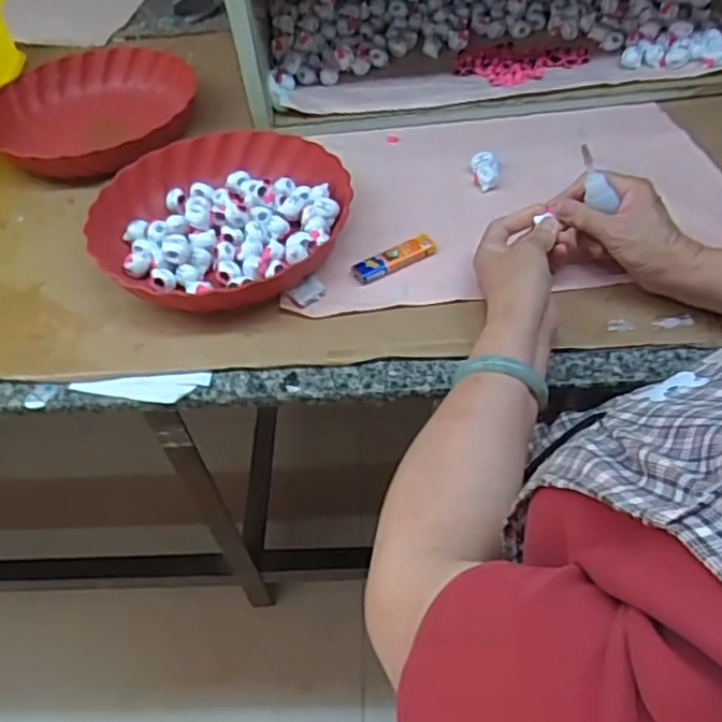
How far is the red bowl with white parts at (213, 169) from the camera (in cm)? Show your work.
Opposite edges: (88, 253), (353, 190)
Physical span ≈ 26.4 cm
Apparent span = √((353 − 88)² + (253 − 190)²) = 272 px
Focal length ≈ 660 px
Depth = focal length × physical span ÷ apparent span = 660 × 26.4 ÷ 272 = 64.1 cm
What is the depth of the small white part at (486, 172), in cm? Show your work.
Opposite edges: (484, 151), (484, 192)
Physical span ≈ 4.3 cm
Apparent span = 192 − 151 = 41 px
Depth = focal length × physical span ÷ apparent span = 660 × 4.3 ÷ 41 = 69.2 cm
